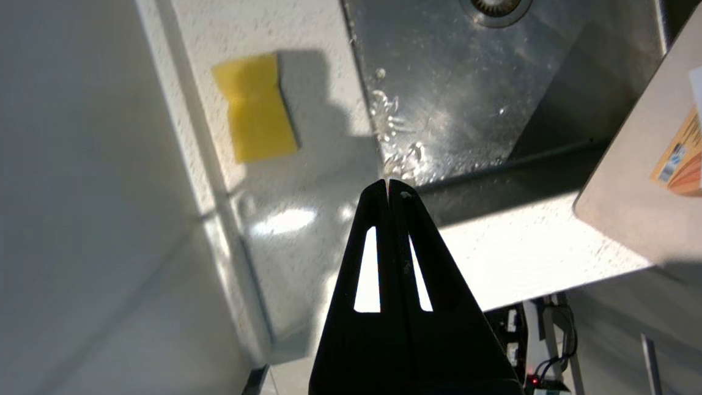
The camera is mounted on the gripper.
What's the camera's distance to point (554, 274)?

0.405 meters

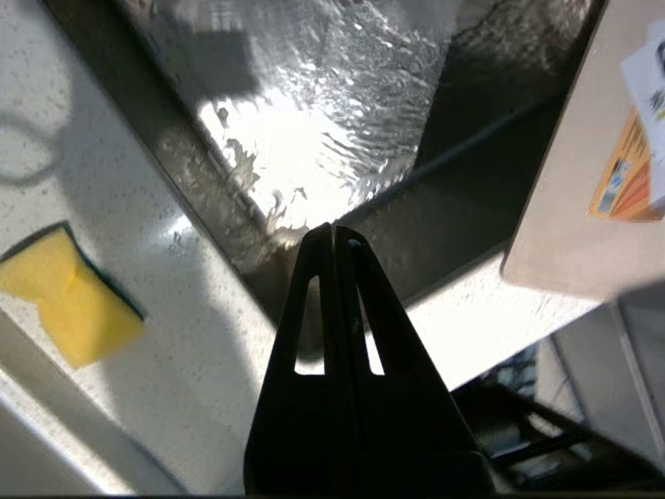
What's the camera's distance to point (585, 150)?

0.353 meters

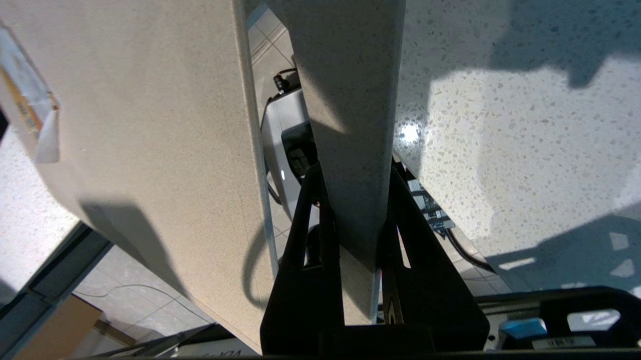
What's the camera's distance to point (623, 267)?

0.272 meters

